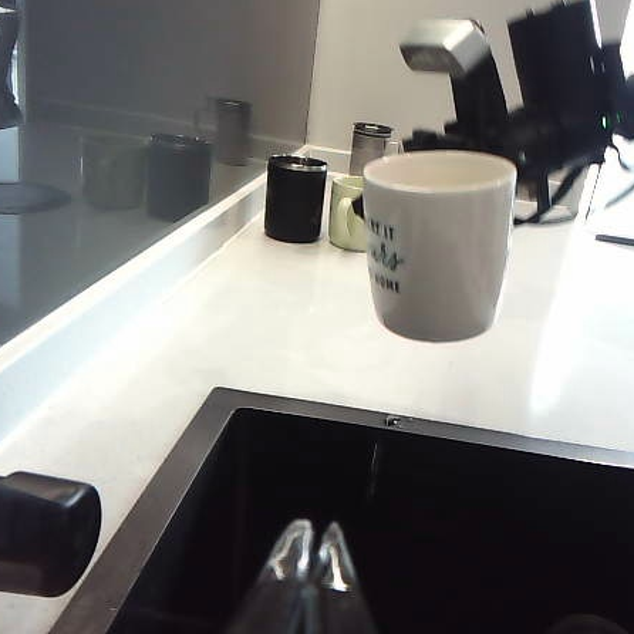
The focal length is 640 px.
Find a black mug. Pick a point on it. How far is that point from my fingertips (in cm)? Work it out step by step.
Where the fingertips would meet: at (315, 553), depth ≈ 9.5 cm
Black mug: at (296, 185), depth ≈ 88.4 cm
Forward = object depth − fingertip depth = 88.4 − 9.5 = 78.9 cm
Right of the fingertips ≈ -10.4 cm
Down from the fingertips ≈ -18.8 cm
Straight-line distance = √(forward² + right² + down²) = √(78.9² + (-10.4)² + (-18.8)²) = 81.8 cm
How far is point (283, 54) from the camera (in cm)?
108.5
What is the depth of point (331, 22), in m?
1.320
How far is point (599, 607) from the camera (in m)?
0.504
